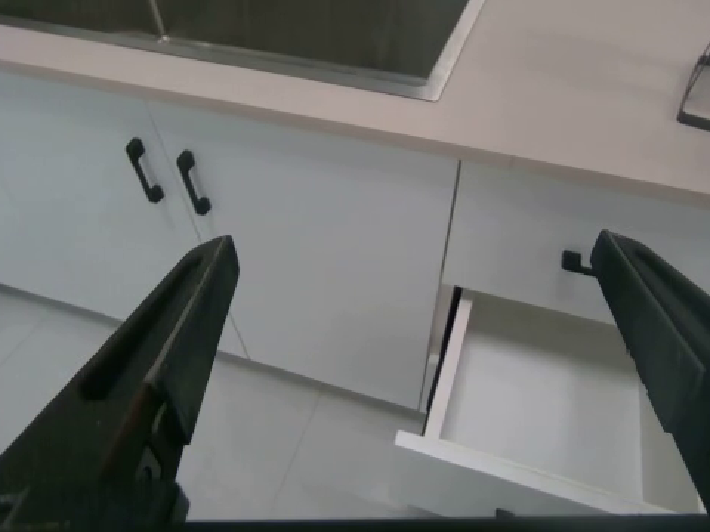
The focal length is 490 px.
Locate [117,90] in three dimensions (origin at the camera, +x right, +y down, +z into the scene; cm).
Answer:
(-27.2, -20.1, 56.5)

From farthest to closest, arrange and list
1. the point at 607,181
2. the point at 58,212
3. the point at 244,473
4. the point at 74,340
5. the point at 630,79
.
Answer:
the point at 74,340, the point at 244,473, the point at 58,212, the point at 630,79, the point at 607,181

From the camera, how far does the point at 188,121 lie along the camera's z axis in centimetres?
58.3

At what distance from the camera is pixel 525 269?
0.592 metres

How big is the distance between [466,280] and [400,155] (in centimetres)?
20.9

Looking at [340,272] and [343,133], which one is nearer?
[343,133]

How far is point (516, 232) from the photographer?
0.551 metres

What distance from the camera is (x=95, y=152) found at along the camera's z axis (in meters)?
0.688

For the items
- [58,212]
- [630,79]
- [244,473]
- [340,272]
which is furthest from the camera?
[244,473]

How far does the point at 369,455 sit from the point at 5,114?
2.855ft

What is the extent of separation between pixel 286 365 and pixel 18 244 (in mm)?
584

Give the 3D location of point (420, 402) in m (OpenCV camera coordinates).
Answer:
(0.128, 0.272, 0.955)

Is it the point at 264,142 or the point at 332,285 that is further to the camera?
the point at 332,285

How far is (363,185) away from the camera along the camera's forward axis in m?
0.573

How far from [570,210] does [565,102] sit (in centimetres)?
12.9

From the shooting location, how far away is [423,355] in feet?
2.693

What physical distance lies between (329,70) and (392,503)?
0.820 m

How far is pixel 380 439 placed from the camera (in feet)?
3.437

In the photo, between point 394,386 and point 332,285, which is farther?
point 394,386

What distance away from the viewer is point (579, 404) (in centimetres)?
72.2

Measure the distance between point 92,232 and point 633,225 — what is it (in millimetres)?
834

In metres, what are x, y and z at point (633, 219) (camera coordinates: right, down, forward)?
(0.286, -0.048, 0.483)

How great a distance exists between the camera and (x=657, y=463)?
623 mm
